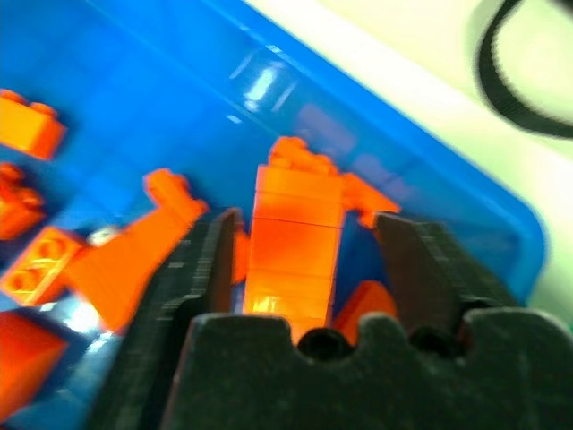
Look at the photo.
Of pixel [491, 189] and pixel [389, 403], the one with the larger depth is pixel [491, 189].
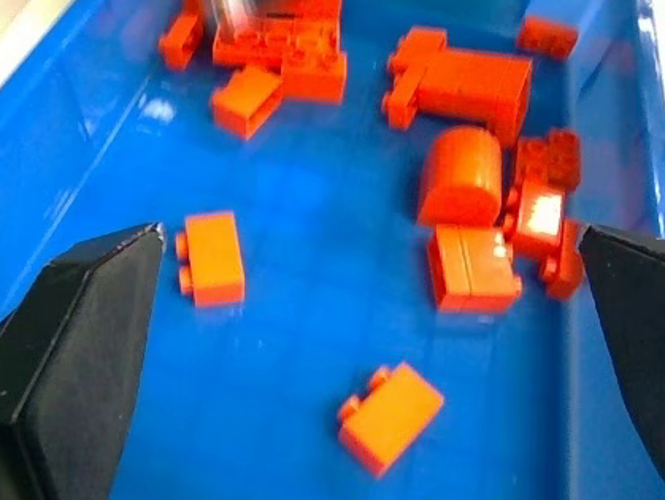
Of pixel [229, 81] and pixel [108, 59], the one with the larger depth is pixel [229, 81].
